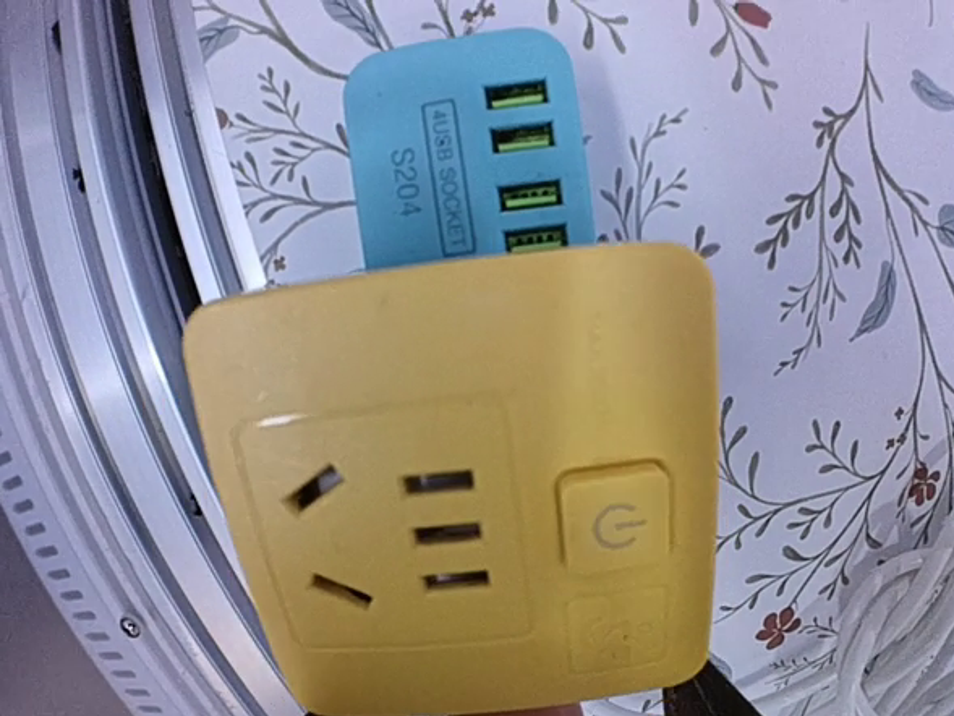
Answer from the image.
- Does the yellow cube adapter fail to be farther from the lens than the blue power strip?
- Yes.
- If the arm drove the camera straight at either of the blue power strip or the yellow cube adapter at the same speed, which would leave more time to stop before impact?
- The blue power strip.
